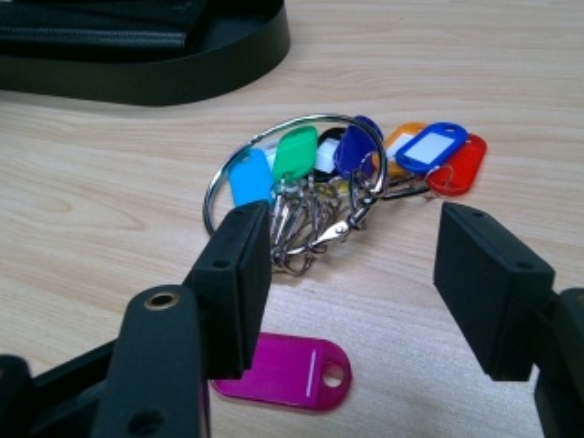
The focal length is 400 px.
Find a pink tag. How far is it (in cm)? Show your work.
Position in the image: (289, 371)
Edge pixels: (279, 404), (290, 336)
Size in pixels = sqrt((290 - 279)^2 + (404 - 336)^2) = 69 px
Physical size: about 2.1 cm
Depth = focal length * physical size / size in pixels = 400 * 2.1 / 69 = 12.2 cm
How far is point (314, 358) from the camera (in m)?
0.13
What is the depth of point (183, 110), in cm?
25.9
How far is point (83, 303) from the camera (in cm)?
16.0
